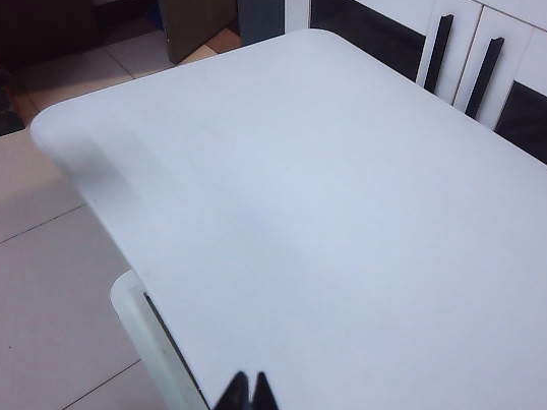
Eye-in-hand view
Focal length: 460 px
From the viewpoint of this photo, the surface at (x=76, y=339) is 122.2 cm away.
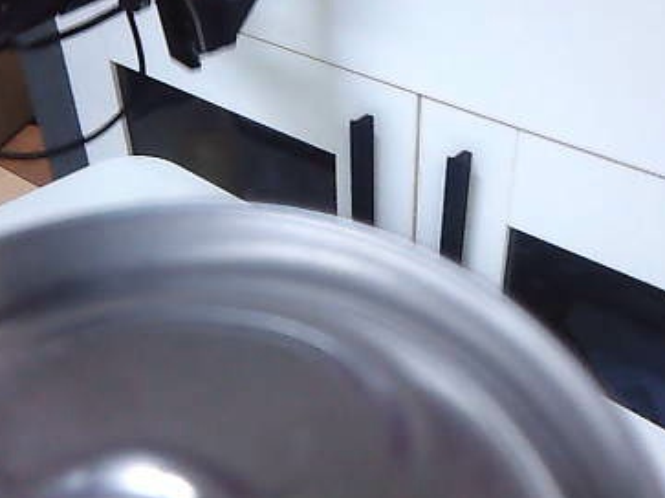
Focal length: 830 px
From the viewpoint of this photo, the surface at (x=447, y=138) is 51.8 cm away.
